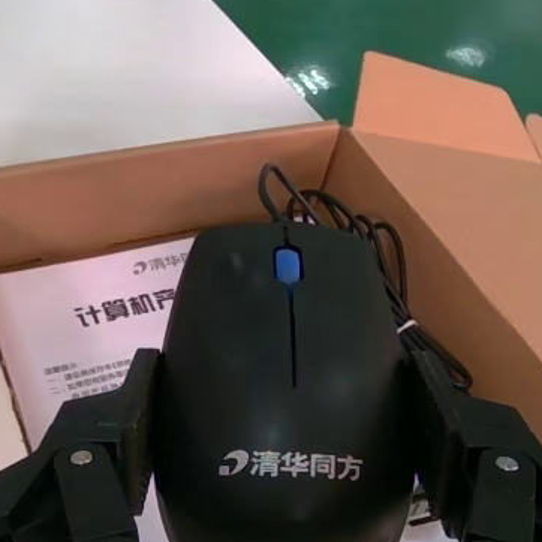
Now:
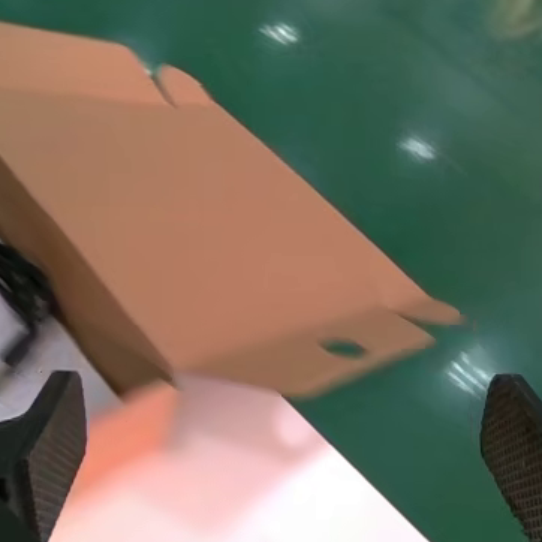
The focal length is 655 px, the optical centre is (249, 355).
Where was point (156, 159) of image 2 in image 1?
out of view
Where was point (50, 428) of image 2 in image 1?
on the gripper
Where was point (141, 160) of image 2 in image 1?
out of view
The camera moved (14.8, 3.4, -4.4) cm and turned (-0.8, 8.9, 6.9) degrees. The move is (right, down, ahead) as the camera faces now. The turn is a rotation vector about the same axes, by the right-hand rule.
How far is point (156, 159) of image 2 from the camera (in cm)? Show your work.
Same point in image 1: out of view, so can't triangulate
Depth ≈ 38.8 cm
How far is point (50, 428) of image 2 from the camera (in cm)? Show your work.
Same point in image 1: it moves with the camera, so can't triangulate
Depth ≈ 12.5 cm
